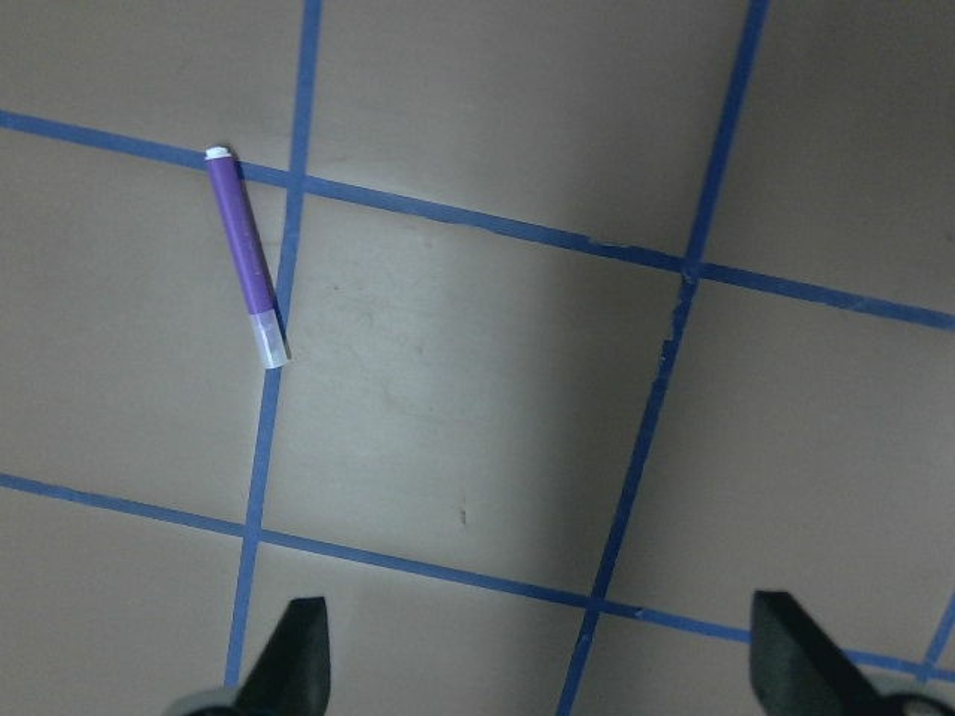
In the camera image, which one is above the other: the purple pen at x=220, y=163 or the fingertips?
the purple pen at x=220, y=163

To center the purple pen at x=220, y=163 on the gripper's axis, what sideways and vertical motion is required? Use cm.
left 16.6; up 14.4

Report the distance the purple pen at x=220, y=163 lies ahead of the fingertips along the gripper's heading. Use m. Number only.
0.258

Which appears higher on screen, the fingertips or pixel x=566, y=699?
the fingertips

